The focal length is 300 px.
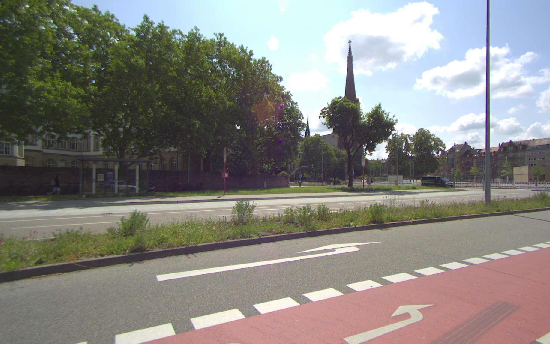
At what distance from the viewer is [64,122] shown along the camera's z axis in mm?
21746

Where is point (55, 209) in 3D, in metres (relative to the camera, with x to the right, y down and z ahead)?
(-10.59, 1.74, 14.41)

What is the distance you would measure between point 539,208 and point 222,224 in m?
14.6

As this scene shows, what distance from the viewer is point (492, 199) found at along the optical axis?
15.5 m

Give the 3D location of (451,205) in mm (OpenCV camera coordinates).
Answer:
(6638, 1210, 11009)

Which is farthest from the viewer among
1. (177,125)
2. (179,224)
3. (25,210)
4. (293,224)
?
(177,125)

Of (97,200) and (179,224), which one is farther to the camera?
(97,200)

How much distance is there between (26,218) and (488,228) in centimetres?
1580

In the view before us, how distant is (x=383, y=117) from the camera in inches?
1382

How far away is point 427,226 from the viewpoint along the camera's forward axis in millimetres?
8651

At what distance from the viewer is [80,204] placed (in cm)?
1628

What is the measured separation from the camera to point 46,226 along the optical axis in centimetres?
851

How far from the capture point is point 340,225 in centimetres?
777

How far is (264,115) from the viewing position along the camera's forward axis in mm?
39110

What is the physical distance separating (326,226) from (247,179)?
129 ft

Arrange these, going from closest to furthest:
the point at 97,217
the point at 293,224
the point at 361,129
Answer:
1. the point at 293,224
2. the point at 97,217
3. the point at 361,129

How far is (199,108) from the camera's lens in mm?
31447

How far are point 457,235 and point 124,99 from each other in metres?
23.9

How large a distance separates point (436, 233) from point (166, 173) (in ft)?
100

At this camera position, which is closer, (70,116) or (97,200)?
(97,200)

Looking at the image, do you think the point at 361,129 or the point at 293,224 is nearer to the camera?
the point at 293,224

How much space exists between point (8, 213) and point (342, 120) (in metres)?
30.6

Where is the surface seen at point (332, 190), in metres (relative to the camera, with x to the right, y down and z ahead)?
(5.35, 1.64, 27.16)
